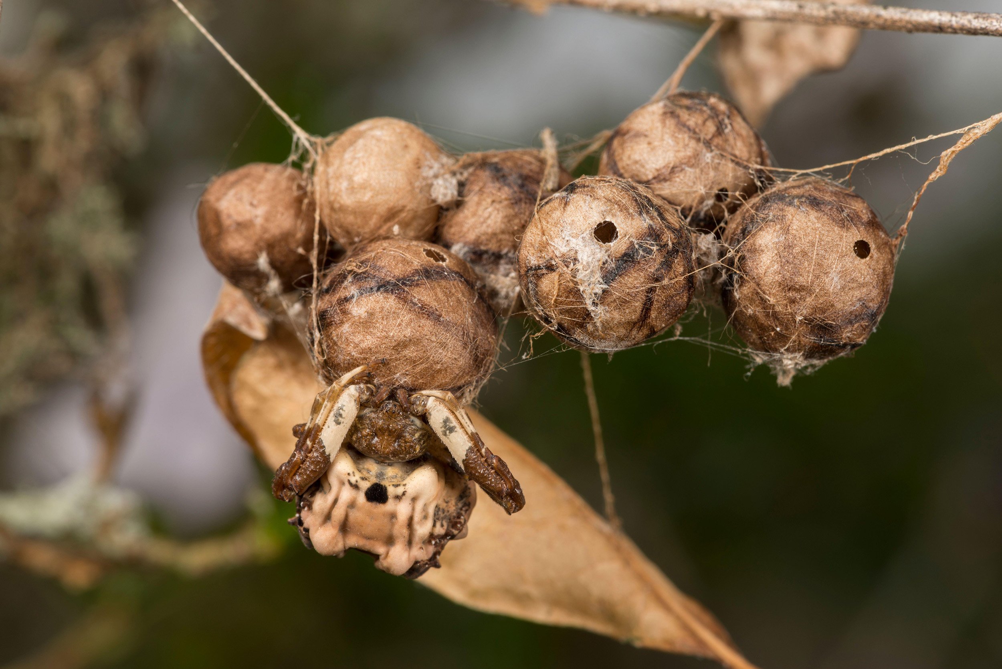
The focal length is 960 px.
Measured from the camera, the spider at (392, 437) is 0.065 meters away.
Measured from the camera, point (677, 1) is 0.080 meters away.
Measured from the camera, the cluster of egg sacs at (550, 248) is 0.063 meters away.
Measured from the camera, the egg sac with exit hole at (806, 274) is 0.064 meters away.
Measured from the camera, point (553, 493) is 0.085 meters away.
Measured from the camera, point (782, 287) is 0.064 meters away.
